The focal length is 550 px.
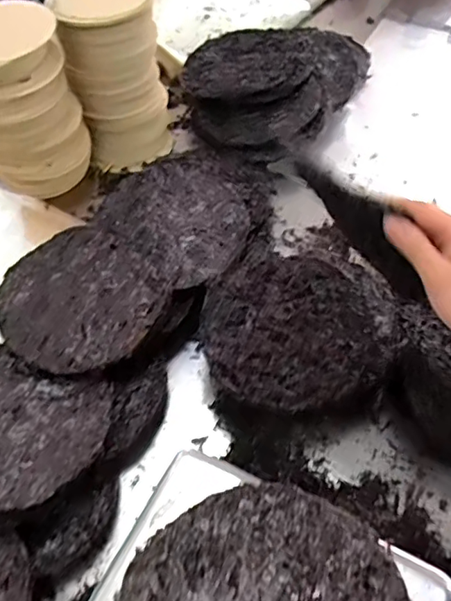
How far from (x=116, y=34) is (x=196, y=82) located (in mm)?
195

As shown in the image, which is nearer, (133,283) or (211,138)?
(133,283)

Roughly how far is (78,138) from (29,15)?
186 millimetres

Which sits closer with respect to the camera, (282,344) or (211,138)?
(282,344)

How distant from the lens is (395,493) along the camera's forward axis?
0.601 meters

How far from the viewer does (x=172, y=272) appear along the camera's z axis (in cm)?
69.2

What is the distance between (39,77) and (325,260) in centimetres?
43.6

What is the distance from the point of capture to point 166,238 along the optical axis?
716 mm

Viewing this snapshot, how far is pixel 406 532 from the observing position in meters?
0.565

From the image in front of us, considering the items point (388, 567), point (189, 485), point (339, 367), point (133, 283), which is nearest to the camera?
point (388, 567)

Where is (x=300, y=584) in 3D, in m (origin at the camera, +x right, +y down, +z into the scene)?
(0.054, 0.203, 0.390)

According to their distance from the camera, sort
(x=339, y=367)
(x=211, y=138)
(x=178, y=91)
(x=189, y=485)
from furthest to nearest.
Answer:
(x=178, y=91), (x=211, y=138), (x=339, y=367), (x=189, y=485)

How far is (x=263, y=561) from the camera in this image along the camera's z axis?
400mm

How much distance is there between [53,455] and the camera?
56.1 cm

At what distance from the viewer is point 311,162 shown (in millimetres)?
855

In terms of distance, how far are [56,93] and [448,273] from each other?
0.577 meters

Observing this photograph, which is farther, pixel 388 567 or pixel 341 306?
pixel 341 306

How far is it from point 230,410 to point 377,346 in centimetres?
19.2

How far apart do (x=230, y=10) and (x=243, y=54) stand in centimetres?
20.6

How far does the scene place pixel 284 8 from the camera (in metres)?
1.132

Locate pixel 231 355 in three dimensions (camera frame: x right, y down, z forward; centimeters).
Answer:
(0.7, 6.1, 60.8)

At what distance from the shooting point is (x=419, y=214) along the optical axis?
0.399 m

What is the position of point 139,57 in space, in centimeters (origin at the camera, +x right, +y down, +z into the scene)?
(-12.4, -35.2, 79.1)
